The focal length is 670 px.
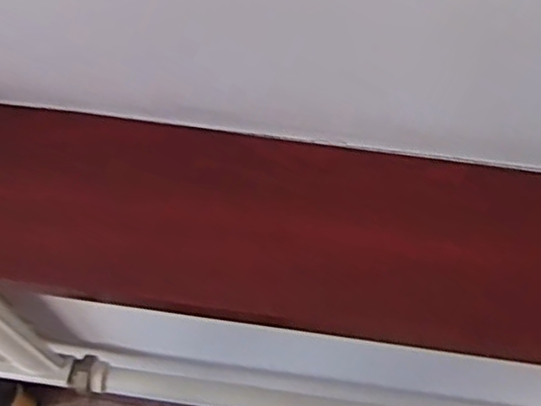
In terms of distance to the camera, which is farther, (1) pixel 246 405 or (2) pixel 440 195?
(1) pixel 246 405

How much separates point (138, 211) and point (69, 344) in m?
0.58

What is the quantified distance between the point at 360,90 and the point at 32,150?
20.38 inches

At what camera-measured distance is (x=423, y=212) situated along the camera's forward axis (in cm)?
39.5

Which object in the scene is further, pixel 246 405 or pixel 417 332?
pixel 246 405

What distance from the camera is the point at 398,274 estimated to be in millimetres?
383

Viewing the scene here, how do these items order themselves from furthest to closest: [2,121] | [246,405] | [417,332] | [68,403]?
[68,403]
[246,405]
[2,121]
[417,332]

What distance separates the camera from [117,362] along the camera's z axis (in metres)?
0.90

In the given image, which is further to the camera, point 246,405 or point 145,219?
point 246,405

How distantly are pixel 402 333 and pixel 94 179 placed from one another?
202 millimetres

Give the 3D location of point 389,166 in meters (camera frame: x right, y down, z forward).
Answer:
(0.072, -0.022, 0.406)

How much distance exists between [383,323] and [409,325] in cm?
1.4

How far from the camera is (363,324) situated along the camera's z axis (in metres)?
0.38

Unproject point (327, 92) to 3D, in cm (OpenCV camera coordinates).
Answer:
(7.2, -13.8, 84.1)

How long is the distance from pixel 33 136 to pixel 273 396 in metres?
0.63

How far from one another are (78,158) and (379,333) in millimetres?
208

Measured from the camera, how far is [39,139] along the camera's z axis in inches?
16.47

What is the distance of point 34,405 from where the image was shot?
4.005 feet

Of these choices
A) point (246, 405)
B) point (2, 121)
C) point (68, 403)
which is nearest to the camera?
point (2, 121)

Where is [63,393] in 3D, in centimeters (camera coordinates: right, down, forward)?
(-40.2, 37.0, 129.0)

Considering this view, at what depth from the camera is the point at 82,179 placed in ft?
1.32

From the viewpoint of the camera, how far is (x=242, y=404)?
95.5cm

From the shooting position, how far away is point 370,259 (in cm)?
38.8
